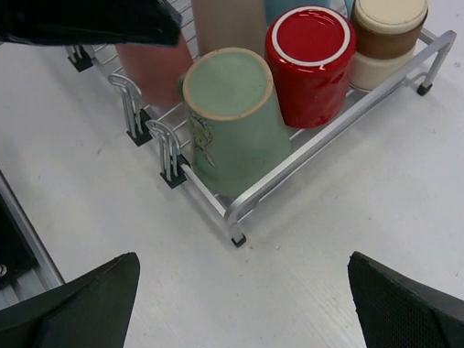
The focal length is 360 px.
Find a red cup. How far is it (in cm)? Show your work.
Pixel: (311, 39)
Edges: (310, 6), (310, 126)
Size in the image = 126 - 6 = 120 px
True size ≈ 11.1 cm
Distance = focal length × true size / size in the image = 360 × 11.1 / 120 = 33.3 cm
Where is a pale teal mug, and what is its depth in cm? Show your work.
Pixel: (240, 132)
Edges: (192, 133), (278, 109)
Size in the image = √((278 - 192)² + (133 - 109)²) = 89 px
True size ≈ 7.4 cm
Distance = focal length × true size / size in the image = 360 × 7.4 / 89 = 29.9 cm
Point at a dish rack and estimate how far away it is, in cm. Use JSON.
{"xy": [165, 127], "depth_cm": 31.9}
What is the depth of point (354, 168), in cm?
41.6
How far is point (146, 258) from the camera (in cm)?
40.4
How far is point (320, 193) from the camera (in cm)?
41.0
